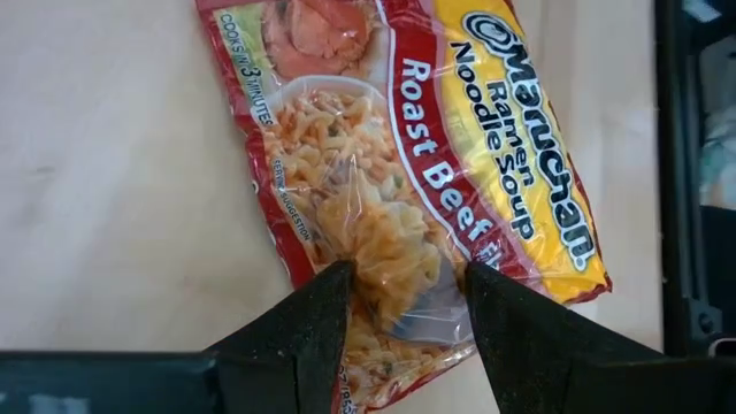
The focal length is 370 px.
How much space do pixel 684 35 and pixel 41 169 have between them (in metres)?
0.316

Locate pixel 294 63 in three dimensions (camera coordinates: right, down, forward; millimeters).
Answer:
(-24, -46, 115)

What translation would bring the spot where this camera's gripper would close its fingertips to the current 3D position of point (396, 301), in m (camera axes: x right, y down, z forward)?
(-0.003, 0.006, -0.006)

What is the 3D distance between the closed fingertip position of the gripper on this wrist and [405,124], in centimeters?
4.5

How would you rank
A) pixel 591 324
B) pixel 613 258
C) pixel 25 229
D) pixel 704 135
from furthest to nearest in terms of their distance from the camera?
pixel 704 135
pixel 613 258
pixel 25 229
pixel 591 324

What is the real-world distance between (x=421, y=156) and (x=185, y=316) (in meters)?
0.077

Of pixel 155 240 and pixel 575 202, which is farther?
pixel 575 202

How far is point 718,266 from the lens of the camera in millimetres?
189

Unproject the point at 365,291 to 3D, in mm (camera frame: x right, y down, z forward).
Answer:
(-2, 23, 105)

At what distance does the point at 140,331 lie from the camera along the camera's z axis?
9.2cm

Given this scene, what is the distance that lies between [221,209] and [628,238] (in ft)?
0.570

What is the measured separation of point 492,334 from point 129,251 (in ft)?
0.310

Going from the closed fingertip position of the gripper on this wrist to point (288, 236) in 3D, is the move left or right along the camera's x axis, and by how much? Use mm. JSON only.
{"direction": "left", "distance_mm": 35}

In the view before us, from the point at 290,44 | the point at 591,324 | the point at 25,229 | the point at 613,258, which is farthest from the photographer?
the point at 613,258

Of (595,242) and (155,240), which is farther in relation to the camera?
(595,242)

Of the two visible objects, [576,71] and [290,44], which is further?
[576,71]

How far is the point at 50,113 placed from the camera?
0.322ft

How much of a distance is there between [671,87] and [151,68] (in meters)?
0.253

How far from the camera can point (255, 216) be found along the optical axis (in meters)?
0.112

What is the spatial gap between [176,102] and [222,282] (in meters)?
0.055

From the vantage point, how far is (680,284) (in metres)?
0.177

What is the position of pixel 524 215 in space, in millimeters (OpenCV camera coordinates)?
(46, 1, 112)

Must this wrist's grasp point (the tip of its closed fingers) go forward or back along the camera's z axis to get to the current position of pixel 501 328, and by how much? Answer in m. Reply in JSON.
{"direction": "back", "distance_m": 0.029}

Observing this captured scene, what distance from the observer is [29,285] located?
9.0cm

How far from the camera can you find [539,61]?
0.172m

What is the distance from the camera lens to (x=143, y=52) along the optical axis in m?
0.110

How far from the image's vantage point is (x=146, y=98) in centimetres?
10.8
